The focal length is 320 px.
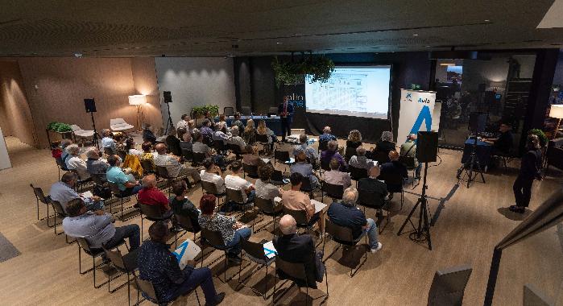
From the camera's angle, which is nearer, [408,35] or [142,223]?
[408,35]

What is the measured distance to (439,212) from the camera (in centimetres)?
651

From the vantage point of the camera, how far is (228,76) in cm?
1578

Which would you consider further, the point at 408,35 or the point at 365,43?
the point at 365,43

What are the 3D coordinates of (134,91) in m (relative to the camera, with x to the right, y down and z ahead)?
(-6.83, -2.86, 14.78)

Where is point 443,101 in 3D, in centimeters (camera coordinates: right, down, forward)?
(568, -179, 1118)

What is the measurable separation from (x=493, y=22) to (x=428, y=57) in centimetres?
788

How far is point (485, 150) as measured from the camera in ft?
27.5

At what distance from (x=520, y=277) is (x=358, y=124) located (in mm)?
8337

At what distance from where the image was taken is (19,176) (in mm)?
9197

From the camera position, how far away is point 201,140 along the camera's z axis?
27.3 feet

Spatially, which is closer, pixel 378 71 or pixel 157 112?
pixel 378 71

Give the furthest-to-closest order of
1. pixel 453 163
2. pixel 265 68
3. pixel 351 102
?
pixel 265 68 → pixel 351 102 → pixel 453 163

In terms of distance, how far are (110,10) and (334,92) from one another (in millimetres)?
10987

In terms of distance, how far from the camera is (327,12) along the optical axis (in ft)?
7.94

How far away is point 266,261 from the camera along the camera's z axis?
4032 millimetres

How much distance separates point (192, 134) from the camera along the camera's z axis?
28.8 feet

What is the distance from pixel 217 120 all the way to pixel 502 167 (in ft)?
32.0

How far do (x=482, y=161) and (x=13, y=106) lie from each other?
17.1m

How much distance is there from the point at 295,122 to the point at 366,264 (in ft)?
32.2

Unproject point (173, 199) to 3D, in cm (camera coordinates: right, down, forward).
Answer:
(-170, 73, 503)

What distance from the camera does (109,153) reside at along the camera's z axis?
840cm

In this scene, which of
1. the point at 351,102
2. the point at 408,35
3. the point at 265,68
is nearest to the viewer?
the point at 408,35
